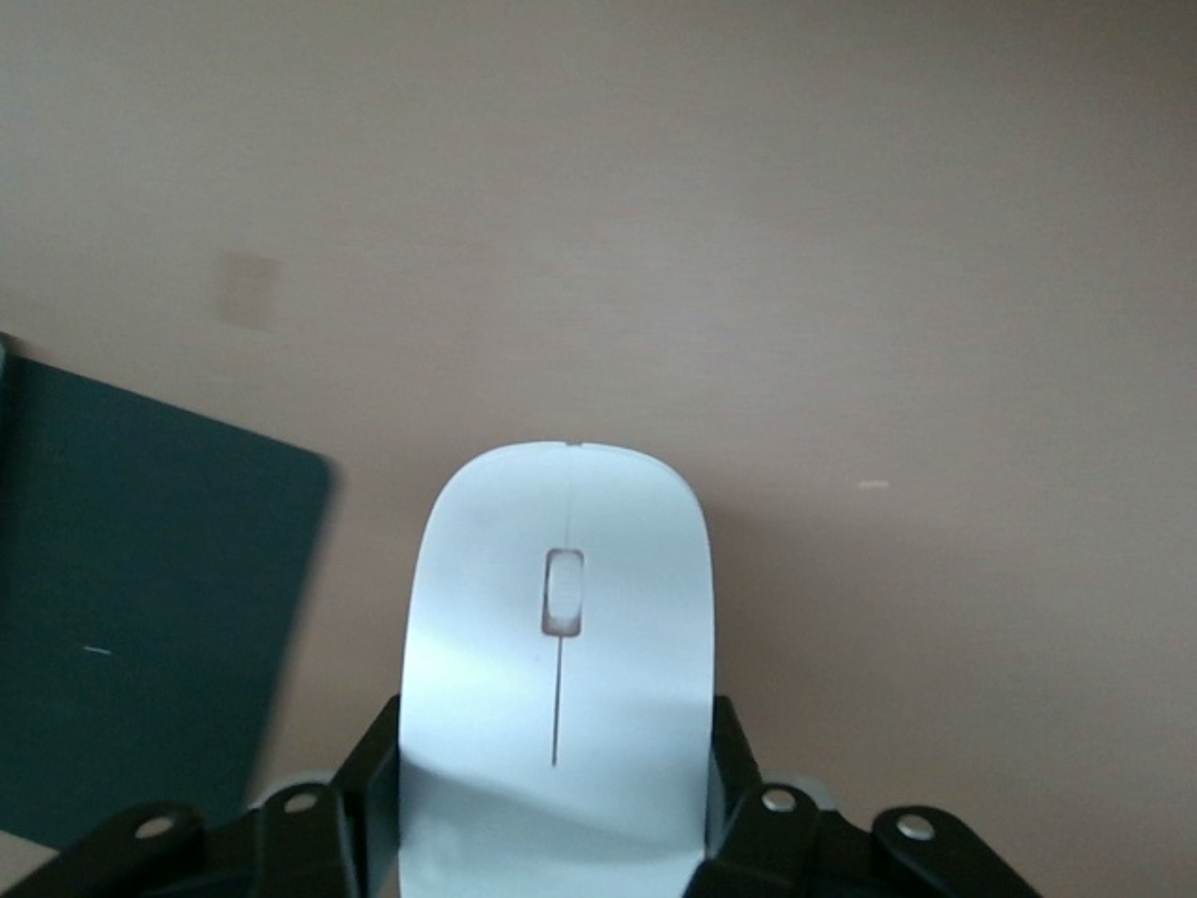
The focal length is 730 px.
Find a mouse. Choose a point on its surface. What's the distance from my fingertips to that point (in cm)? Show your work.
Where the fingertips would meet: at (558, 731), depth ≈ 16.4 cm
Mouse: at (558, 653), depth ≈ 13.0 cm
Forward = object depth - fingertip depth = 13.0 - 16.4 = -3.4 cm
Right of the fingertips ≈ 0.2 cm
Down from the fingertips ≈ -2.7 cm
Distance = √(forward² + right² + down²) = √((-3.4)² + 0.2² + (-2.7)²) = 4.3 cm
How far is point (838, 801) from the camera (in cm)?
29.4
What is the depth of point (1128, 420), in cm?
27.1
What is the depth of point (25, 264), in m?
0.308
